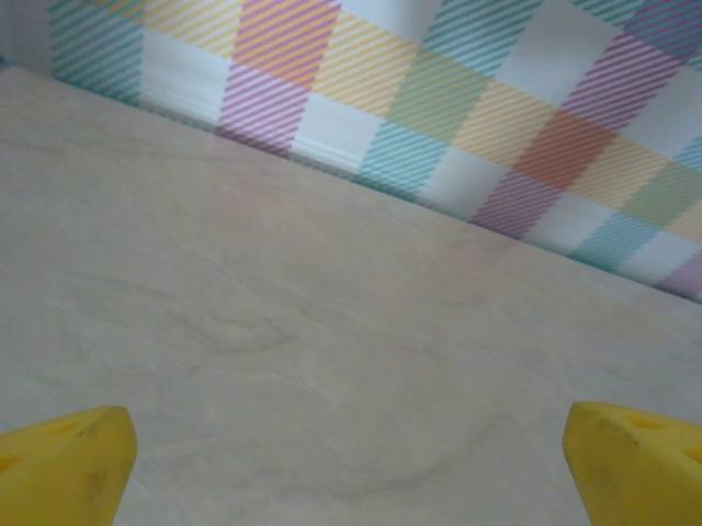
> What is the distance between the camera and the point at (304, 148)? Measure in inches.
20.2 inches
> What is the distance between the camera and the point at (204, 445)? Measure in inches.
10.7 inches
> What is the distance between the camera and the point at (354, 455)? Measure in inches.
12.0 inches
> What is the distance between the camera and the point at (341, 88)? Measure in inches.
18.2 inches
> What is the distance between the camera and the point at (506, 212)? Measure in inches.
22.9 inches
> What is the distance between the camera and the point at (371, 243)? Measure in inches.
18.2 inches
